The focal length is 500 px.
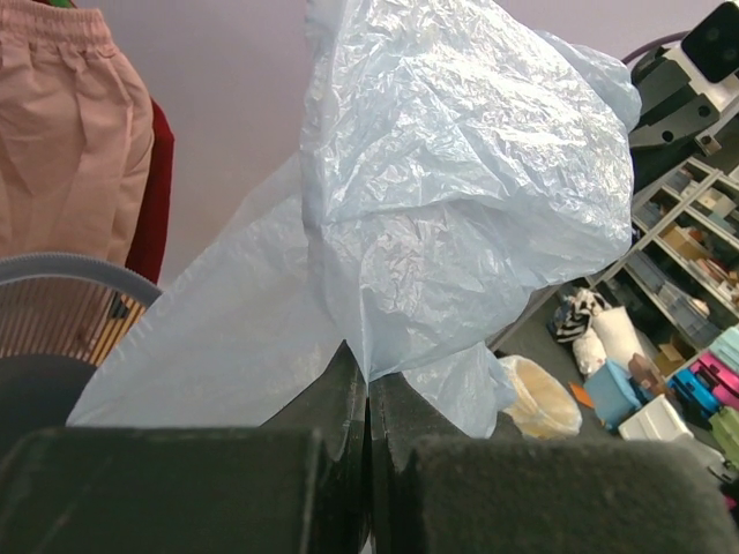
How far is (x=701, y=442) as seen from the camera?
3.237 m

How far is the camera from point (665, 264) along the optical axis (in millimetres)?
4369

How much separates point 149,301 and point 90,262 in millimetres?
53

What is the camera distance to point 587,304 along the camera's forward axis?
164.94 inches

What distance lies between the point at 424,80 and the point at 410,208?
0.037 m

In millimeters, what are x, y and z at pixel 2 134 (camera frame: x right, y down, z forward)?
(-341, -132, 459)

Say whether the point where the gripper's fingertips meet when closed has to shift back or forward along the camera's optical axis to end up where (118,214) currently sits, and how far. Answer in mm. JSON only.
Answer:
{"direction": "forward", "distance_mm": 362}

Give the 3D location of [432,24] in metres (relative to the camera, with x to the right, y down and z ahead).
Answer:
(0.017, -0.070, 0.138)

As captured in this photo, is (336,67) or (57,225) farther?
(57,225)

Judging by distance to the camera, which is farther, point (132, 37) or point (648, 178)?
point (132, 37)

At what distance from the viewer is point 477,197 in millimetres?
123

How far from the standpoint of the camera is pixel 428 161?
4.82 inches

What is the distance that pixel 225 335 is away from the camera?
15.5 cm

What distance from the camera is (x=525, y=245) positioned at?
0.429 ft

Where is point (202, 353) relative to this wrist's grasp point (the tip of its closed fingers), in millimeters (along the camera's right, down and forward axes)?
(-52, 4, 8)

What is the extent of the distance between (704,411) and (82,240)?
13.280 feet

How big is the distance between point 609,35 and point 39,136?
0.721 meters

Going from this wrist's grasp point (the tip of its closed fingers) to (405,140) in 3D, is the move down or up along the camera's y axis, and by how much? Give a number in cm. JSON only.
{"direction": "up", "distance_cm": 5.4}

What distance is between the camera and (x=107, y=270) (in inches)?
15.42

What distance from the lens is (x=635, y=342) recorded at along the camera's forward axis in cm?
398.7

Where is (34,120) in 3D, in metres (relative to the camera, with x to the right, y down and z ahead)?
(-0.307, -0.143, 0.453)

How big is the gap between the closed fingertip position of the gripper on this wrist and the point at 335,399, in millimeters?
59

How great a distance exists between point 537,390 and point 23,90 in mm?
1267

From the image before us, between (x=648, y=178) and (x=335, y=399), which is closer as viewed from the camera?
(x=335, y=399)

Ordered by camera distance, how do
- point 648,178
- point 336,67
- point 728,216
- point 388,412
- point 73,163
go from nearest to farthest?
1. point 388,412
2. point 336,67
3. point 648,178
4. point 73,163
5. point 728,216

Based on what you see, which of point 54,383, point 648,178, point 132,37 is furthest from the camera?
point 132,37
